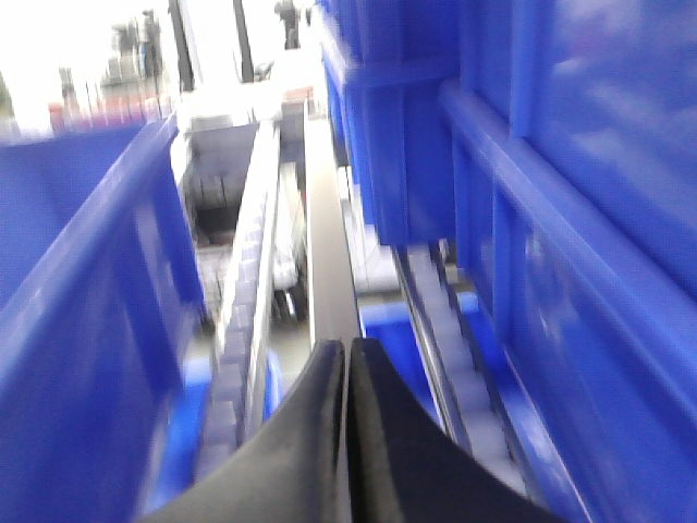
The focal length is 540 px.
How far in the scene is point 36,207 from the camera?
427mm

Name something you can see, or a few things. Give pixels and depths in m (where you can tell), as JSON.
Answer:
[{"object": "dark rail", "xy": [326, 239], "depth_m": 0.507}, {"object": "blue bin wall", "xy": [88, 295]}]

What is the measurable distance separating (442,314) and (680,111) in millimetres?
282

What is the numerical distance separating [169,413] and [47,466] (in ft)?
0.523

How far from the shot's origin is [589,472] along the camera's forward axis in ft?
0.874

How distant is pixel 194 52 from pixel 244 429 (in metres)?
1.988

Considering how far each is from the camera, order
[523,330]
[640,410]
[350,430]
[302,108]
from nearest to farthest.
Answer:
[350,430]
[640,410]
[523,330]
[302,108]

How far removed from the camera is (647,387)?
200 millimetres

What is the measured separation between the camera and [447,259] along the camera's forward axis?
496 millimetres

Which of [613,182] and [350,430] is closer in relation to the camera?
[350,430]

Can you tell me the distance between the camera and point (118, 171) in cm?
30.8

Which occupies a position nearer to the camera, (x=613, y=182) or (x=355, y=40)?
(x=613, y=182)

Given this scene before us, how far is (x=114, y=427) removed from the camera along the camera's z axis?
0.275 metres

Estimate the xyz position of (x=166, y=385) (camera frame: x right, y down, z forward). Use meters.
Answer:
(-0.119, 0.091, 0.354)

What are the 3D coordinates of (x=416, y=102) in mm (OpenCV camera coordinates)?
(54, -114, 428)

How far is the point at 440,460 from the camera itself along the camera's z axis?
2.76 inches

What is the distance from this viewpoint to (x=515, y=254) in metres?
0.323

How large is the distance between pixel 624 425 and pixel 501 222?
0.436ft
